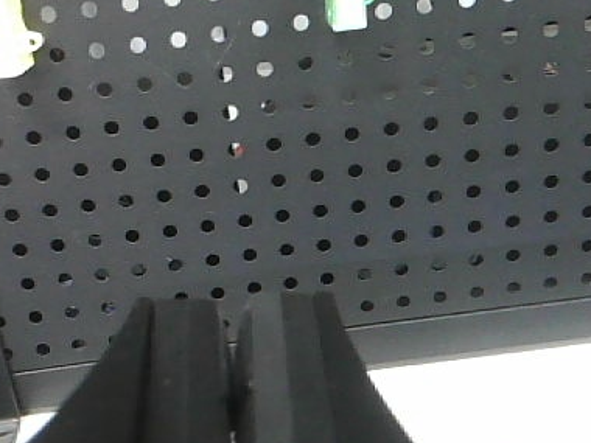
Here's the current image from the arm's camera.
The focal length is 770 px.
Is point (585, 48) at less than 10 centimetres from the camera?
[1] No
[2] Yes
1
